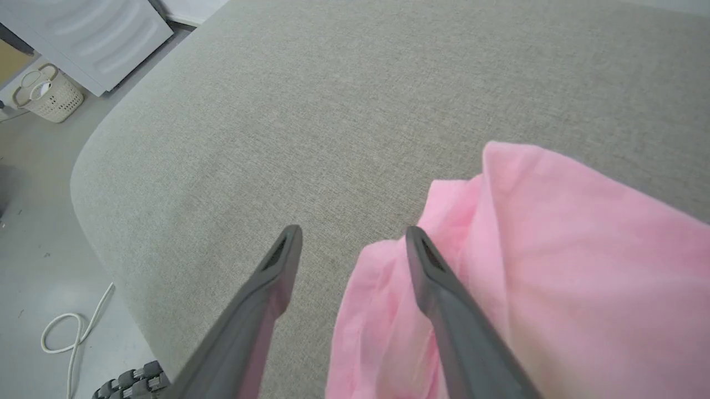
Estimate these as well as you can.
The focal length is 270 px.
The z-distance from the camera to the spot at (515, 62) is 0.20 metres.
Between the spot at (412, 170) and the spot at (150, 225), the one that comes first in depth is the spot at (412, 170).
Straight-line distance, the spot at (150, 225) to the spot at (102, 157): 0.18 metres.
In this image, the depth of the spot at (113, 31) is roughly 1.17 metres.
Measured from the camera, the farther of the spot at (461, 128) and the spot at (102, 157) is the spot at (102, 157).
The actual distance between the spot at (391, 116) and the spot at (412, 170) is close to 0.05 metres.
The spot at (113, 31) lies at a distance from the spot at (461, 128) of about 1.66 metres.
